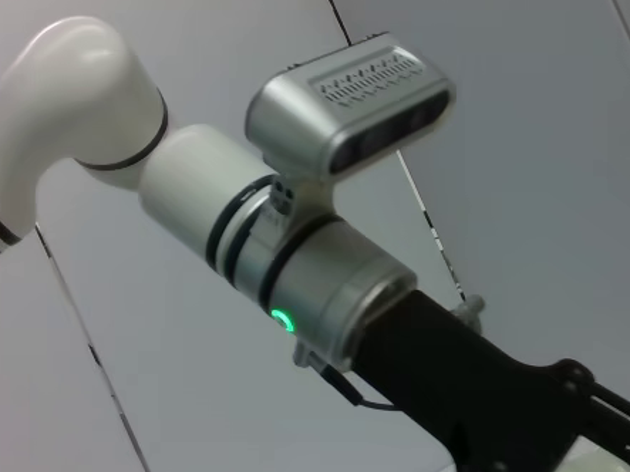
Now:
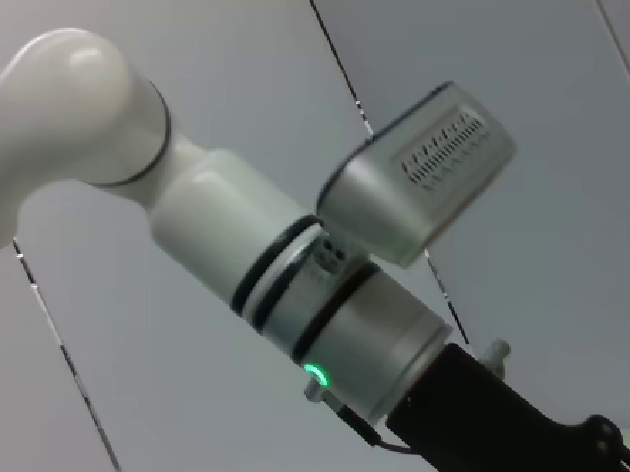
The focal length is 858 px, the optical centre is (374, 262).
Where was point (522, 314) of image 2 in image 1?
[535, 306]
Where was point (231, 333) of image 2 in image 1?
[249, 323]
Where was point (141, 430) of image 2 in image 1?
[162, 416]
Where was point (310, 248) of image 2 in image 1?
moved
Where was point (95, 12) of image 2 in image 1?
[118, 8]
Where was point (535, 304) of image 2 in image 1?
[548, 297]
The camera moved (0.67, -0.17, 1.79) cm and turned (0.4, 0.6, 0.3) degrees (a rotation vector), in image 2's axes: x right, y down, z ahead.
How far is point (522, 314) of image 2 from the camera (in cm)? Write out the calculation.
Same point in image 1: (535, 306)
Lens distortion: small
With the camera's turn undone = (535, 306) rotated by (-0.4, -0.6, -0.3) degrees = (526, 311)
Parallax in x = 526 − 522 = 4 px, too small to triangulate
Depth by eye ≈ 88.0 cm
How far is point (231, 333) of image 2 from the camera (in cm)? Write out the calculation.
Same point in image 1: (249, 323)
Lens distortion: small
With the camera's turn undone = (249, 323) rotated by (-0.4, -0.6, -0.3) degrees = (240, 330)
Parallax in x = 240 − 231 = 9 px, too small to triangulate
Depth by eye ≈ 89.8 cm
